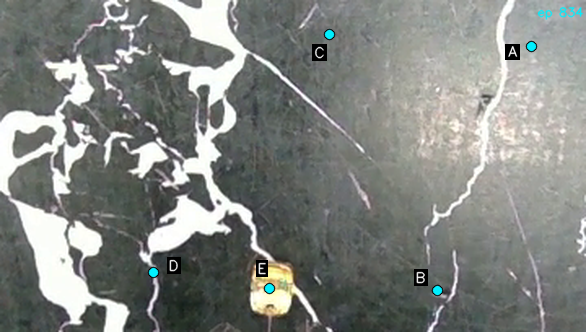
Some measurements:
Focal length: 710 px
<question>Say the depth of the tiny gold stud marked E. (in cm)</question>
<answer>15.8 cm</answer>
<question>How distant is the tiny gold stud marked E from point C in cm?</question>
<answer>5.7 cm</answer>
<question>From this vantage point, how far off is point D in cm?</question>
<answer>16.2 cm</answer>
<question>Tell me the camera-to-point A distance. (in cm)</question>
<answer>14.3 cm</answer>
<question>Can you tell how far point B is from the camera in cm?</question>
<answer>16.3 cm</answer>
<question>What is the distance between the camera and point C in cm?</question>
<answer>14.4 cm</answer>
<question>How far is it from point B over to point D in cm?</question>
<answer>6.6 cm</answer>
